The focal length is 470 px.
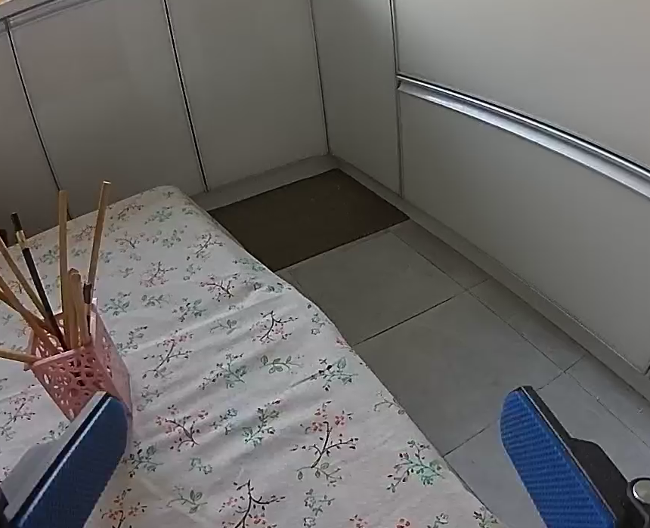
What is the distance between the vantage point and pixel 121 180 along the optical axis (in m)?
1.175

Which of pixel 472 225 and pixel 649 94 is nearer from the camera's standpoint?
pixel 649 94

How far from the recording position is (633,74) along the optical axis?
48.7 centimetres

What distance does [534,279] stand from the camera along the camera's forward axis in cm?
83.7

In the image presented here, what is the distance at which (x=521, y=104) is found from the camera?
704 mm

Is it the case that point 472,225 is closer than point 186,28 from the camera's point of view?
Yes

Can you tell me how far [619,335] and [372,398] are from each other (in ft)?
1.717

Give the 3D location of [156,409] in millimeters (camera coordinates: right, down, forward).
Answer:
(-168, 147, 431)

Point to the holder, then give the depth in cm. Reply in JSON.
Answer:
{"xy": [82, 368], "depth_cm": 38.0}

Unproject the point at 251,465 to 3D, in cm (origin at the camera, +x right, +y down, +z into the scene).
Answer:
(-6.3, 17.4, 37.2)

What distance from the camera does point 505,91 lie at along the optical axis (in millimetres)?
725

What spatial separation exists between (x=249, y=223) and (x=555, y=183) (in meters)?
0.860

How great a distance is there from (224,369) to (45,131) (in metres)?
0.924

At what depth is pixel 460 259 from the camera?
43.00 inches

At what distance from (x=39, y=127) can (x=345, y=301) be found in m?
0.881

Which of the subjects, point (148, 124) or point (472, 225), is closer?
point (472, 225)

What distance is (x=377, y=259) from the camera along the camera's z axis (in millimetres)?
1130

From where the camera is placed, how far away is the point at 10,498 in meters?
0.065
